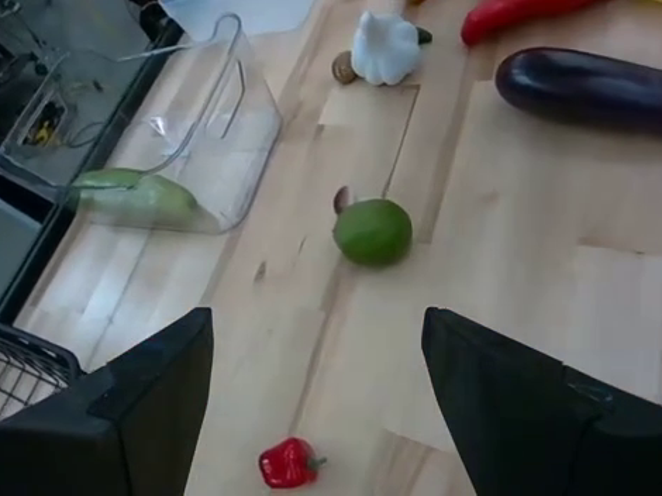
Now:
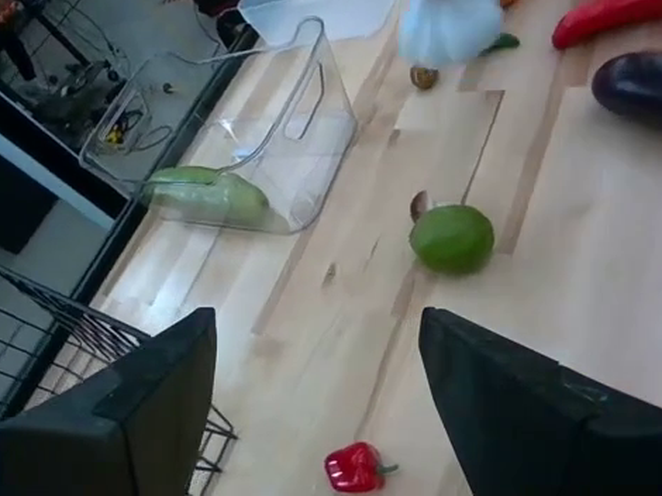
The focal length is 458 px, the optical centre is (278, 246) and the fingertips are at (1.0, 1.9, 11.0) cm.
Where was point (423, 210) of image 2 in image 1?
[345, 205]
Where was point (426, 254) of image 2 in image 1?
[348, 248]
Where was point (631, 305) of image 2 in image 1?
[533, 288]
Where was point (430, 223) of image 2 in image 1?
[352, 218]
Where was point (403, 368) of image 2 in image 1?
[331, 364]
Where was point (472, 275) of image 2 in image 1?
[392, 266]
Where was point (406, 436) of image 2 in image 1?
[335, 429]
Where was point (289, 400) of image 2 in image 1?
[223, 401]
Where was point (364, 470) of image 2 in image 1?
[295, 466]
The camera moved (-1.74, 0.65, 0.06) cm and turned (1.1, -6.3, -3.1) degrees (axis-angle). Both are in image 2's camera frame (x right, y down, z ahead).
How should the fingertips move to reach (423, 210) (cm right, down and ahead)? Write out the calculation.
Same point in image 1: (345, 205)
Lens distortion: small
Without the rotation = (345, 205) rotated by (-1.1, 6.3, 3.1) degrees = (399, 218)
Parallax in x = 399 - 423 = -24 px
Pixels from centre = 399 - 278 = 121 px
Depth = (focal length · move right - pixels from centre · move ahead) / parallax = (458 · (-1.74) - 121 · 0.06) / (-24) = (-796.92 - 7.26) / (-24) = -804.18 / (-24) = 33.5 cm
Right of the camera = (x - centre x) · depth / focal length = (423 - 278) · 33.5 / 458 = 10.6 cm
Down from the camera = (y - centre y) · depth / focal length = (210 - 246) · 33.5 / 458 = -2.6 cm
From the fingertips = (right, down, depth) - fingertips = (10.6, -2.6, 33.5) - (1.0, 1.9, 11.0) = (9.6, -4.5, 22.5) cm
Would closing now pinch that exact spot? no
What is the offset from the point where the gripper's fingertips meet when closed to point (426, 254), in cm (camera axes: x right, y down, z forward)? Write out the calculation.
Same point in image 1: (348, 248)
Lens distortion: small
Without the rotation = (348, 248) rotated by (-1.1, 6.3, 3.1) degrees = (400, 262)
Parallax in x = 400 - 426 = -26 px
Pixels from centre = 400 - 278 = 122 px
Depth = (focal length · move right - pixels from centre · move ahead) / parallax = (458 · (-1.74) - 122 · 0.06) / (-26) = (-796.92 - 7.32) / (-26) = -804.24 / (-26) = 30.9 cm
Right of the camera = (x - centre x) · depth / focal length = (426 - 278) · 30.9 / 458 = 10.0 cm
Down from the camera = (y - centre y) · depth / focal length = (254 - 246) · 30.9 / 458 = 0.5 cm
From the fingertips = (right, down, depth) - fingertips = (10.0, 0.5, 30.9) - (1.0, 1.9, 11.0) = (9.0, -1.4, 19.9) cm
Would closing now pinch that exact spot? no
